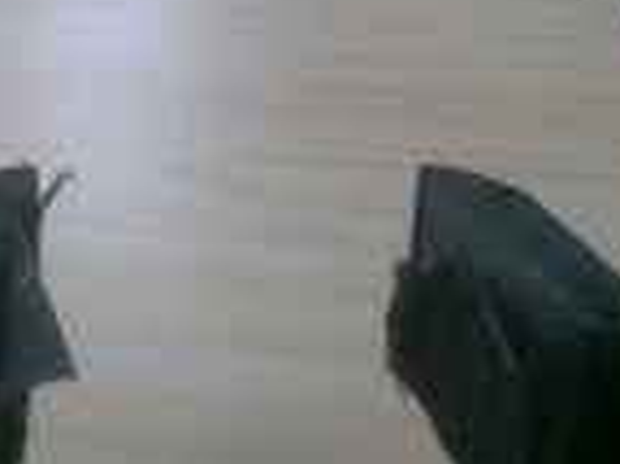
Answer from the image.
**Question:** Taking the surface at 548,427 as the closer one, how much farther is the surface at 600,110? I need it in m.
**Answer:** 0.230 m

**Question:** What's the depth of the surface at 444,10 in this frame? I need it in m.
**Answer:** 0.358 m

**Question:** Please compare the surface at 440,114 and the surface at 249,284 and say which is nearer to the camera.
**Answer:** The surface at 249,284

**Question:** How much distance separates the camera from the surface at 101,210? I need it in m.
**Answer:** 0.247 m

